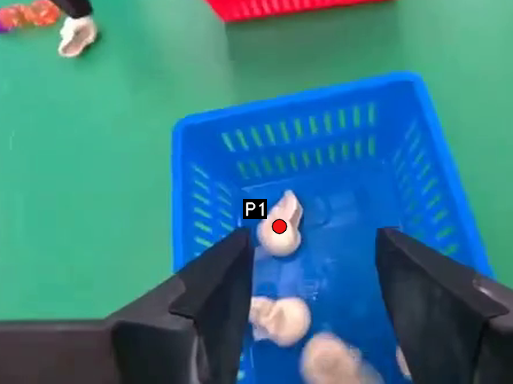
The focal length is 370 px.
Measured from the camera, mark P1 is 179mm away.
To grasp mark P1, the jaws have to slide left.
